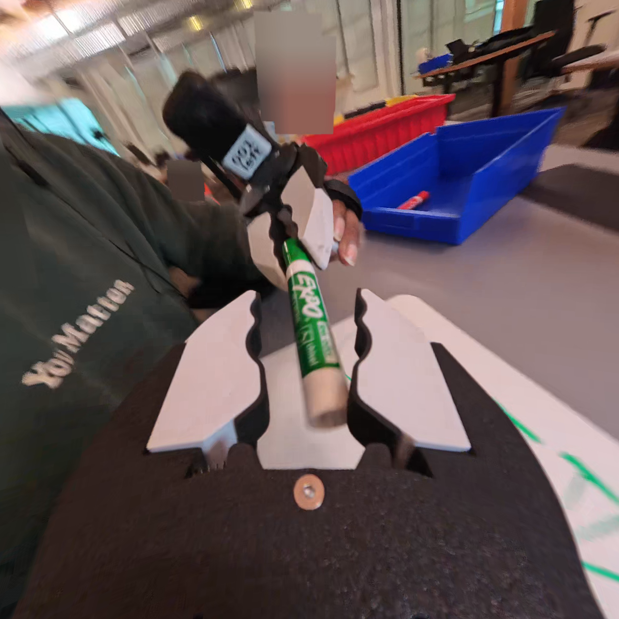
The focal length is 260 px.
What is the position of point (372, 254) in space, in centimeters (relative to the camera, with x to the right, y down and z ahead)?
(10.4, -9.2, 43.5)

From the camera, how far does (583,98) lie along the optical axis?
127.17 inches

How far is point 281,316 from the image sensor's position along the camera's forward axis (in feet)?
1.22

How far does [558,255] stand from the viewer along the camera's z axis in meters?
0.32

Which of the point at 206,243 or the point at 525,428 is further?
the point at 206,243

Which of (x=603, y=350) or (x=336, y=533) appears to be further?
(x=603, y=350)

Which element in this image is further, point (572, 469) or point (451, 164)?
point (451, 164)

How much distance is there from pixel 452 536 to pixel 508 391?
0.719ft

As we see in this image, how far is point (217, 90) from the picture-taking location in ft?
0.61

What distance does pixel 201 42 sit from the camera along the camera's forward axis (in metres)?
4.57

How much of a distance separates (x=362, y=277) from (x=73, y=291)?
1.089 feet

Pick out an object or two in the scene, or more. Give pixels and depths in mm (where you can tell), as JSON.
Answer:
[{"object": "red marker", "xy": [413, 200], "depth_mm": 509}, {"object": "whiteboard", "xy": [435, 334]}, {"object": "red bin", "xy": [378, 129], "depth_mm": 729}, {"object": "blue bin", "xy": [469, 187]}]

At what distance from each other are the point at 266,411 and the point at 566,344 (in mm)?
284

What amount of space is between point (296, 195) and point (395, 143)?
2.438 feet

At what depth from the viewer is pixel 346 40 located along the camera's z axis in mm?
4939

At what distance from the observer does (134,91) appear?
4809 millimetres

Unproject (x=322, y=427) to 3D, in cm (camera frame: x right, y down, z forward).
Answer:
(0.5, 4.4, 9.7)

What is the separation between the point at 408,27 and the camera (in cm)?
449.9
